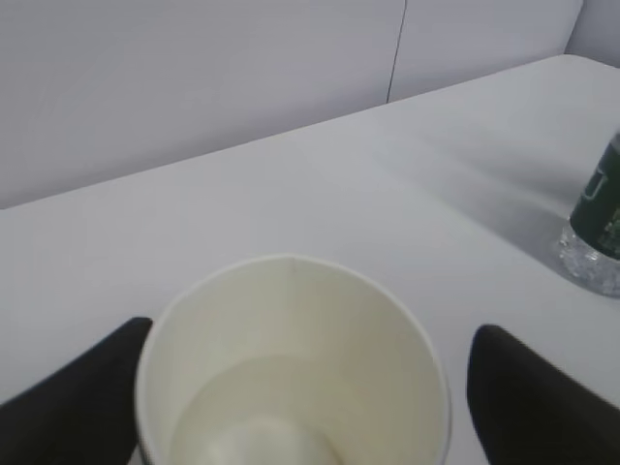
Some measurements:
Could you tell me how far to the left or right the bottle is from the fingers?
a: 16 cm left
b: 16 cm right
b
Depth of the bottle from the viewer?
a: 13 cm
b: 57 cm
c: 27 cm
c
